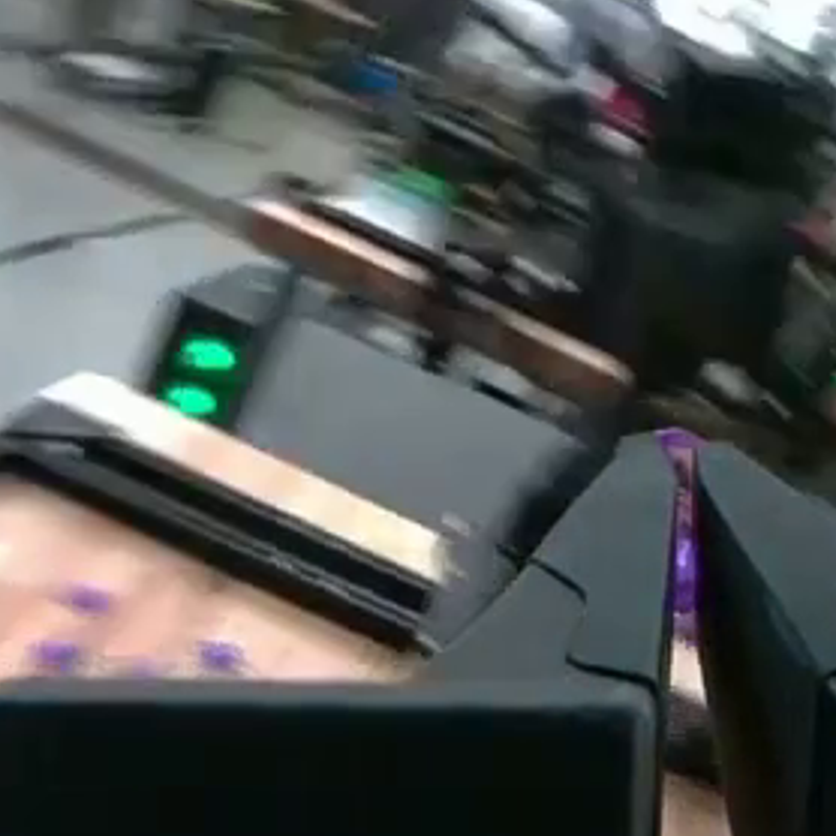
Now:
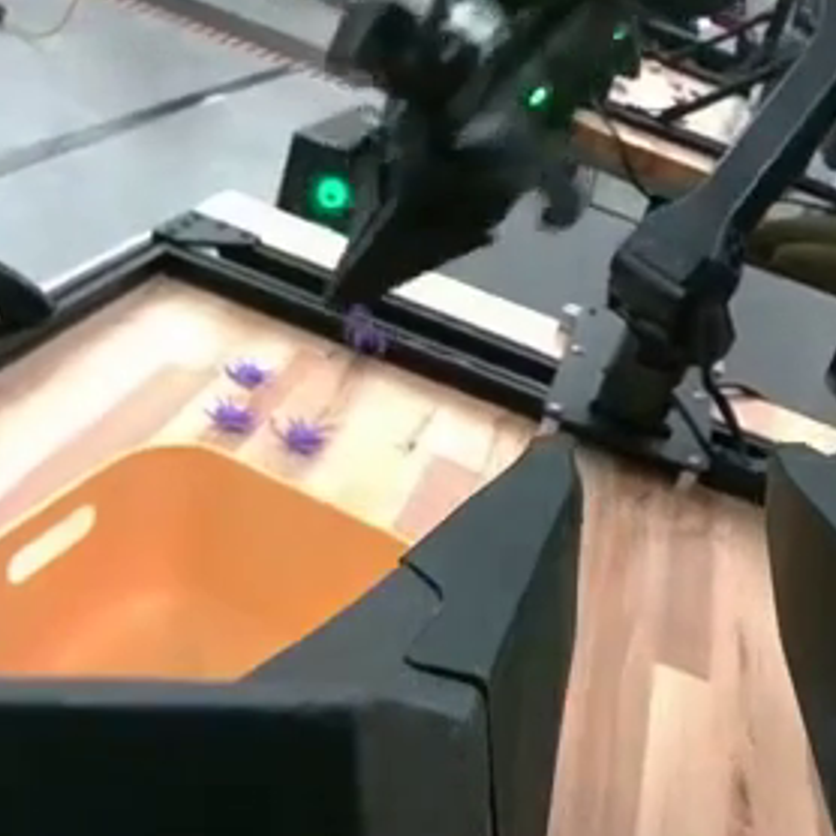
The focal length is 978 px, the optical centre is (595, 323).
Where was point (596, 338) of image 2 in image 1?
[475, 559]
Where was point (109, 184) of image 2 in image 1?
out of view
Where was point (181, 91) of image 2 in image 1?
[60, 231]
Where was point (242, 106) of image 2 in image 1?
[123, 250]
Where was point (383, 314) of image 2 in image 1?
[246, 525]
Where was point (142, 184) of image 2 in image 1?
[1, 327]
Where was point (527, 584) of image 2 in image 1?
on the gripper
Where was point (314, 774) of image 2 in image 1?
on the gripper
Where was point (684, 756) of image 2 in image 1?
out of view
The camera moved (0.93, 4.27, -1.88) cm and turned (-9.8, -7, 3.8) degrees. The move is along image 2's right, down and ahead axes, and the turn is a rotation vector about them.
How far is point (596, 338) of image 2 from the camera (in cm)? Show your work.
In image 1: (475, 559)
Lens distortion: small
Corrected for the turn = (475, 559) rotated by (9.8, 7, -3.8) degrees = (607, 390)
Shift in y = 390 - 338 = 52 px
Pixels from centre = 390 - 323 = 67 px
Depth = (focal length * move down - pixels from centre * move ahead) / shift = (978 * 4.27 - 67 * (-1.88)) / 52 = (4176.06 - (-125.96)) / 52 = 4302.02 / 52 = 82.7 cm
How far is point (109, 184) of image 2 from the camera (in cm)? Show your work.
In image 1: out of view, so can't triangulate
Depth by eye ≈ 282.3 cm
